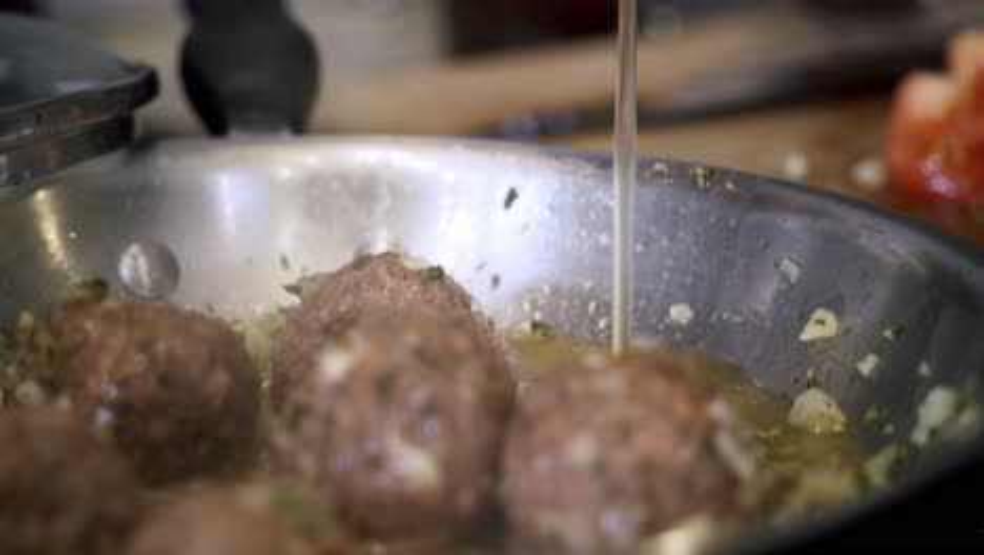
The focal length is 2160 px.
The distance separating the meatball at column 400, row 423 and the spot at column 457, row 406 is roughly 1 centimeter.
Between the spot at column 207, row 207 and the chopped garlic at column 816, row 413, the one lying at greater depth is the spot at column 207, row 207.
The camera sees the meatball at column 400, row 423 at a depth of 37 centimeters.
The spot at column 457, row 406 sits 37 centimeters from the camera.
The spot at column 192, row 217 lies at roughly 52 centimeters from the camera.
